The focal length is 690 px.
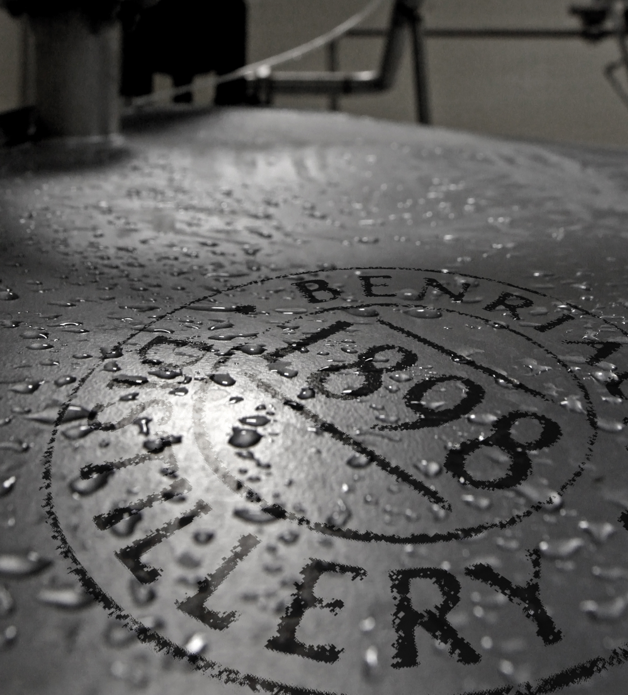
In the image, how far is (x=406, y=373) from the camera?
283mm

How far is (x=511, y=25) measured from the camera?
2.95 m

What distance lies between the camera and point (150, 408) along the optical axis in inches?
9.9

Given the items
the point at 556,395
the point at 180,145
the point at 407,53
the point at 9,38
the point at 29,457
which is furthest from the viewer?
the point at 407,53

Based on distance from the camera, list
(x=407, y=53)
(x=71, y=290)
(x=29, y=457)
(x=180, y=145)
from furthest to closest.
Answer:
(x=407, y=53) > (x=180, y=145) > (x=71, y=290) > (x=29, y=457)

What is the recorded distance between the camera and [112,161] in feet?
2.06

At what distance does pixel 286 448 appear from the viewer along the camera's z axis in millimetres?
234

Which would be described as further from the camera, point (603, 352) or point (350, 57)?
point (350, 57)

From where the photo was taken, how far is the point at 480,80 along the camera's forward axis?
9.86ft

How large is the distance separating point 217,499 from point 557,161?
61 centimetres

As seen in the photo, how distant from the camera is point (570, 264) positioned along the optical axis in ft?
1.36

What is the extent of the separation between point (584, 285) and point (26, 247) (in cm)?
33

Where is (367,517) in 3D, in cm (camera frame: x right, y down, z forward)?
(2, 5, 21)

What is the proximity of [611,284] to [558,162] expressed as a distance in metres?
0.36

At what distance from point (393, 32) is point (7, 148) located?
94 centimetres

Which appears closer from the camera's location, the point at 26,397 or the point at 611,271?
the point at 26,397

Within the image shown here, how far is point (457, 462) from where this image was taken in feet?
0.76

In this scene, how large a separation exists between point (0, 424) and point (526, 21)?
3233 mm

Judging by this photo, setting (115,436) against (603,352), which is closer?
(115,436)

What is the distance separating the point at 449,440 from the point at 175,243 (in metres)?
0.25

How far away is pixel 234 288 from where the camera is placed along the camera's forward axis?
365mm

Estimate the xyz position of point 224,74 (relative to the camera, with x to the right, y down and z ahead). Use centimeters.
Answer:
(-17, -52, 131)

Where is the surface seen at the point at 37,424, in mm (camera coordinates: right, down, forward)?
(-97, 27, 240)
